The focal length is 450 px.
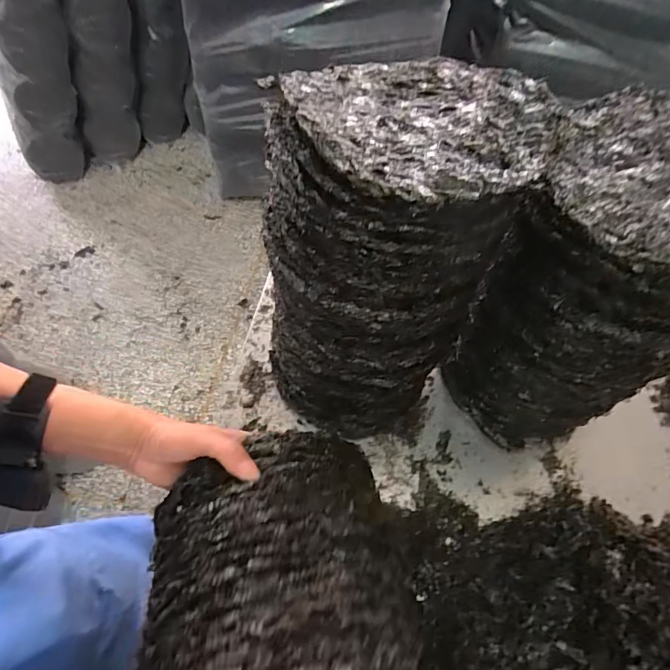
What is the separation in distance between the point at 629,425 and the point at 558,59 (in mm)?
1714

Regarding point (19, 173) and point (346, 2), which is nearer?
point (346, 2)

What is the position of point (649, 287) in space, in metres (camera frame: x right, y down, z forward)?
(0.213, -0.032, 0.303)

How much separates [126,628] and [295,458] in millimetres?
276

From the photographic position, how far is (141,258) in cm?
183.4

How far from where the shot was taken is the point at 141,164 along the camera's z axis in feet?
7.388

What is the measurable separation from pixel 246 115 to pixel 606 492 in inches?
66.11

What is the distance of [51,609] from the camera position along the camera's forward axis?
344 mm

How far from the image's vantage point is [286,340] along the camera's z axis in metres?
0.502

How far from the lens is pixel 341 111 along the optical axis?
31.0 cm

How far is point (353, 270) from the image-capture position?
0.332 m

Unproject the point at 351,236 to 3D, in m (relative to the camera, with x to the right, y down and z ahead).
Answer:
(0.011, -0.066, 0.302)

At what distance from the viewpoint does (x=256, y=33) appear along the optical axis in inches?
57.56

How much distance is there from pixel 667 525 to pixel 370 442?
360 millimetres

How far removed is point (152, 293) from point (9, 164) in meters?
1.346

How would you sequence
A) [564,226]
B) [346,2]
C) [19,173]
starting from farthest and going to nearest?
[19,173] > [346,2] > [564,226]

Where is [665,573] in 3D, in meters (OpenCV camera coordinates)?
(0.352, 0.254, 0.476)

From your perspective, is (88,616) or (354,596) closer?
(354,596)

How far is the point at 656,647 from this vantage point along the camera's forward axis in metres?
0.433

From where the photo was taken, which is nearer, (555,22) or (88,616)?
(88,616)

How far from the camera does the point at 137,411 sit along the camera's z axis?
37.6 centimetres

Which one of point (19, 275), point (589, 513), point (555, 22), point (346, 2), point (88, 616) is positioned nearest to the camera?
point (88, 616)

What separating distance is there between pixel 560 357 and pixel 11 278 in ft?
6.705
